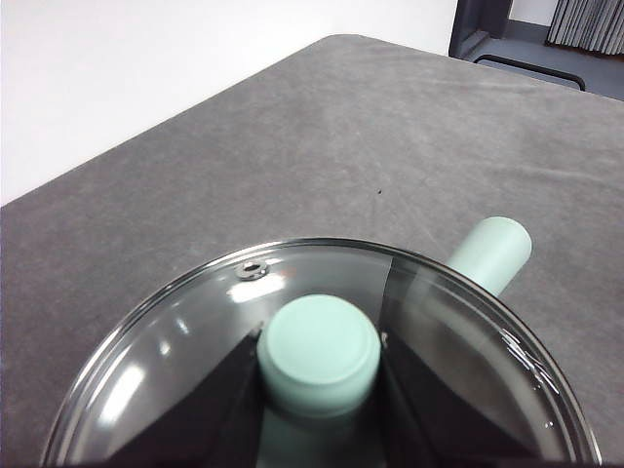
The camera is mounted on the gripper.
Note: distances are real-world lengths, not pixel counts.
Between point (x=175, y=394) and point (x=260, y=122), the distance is 17.2 inches.
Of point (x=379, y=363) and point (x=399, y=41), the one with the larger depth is point (x=399, y=41).
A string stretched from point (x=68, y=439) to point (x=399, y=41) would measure 41.1 inches.
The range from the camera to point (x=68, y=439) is 5.4 inches.
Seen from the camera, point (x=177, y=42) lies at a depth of 20.7 inches.
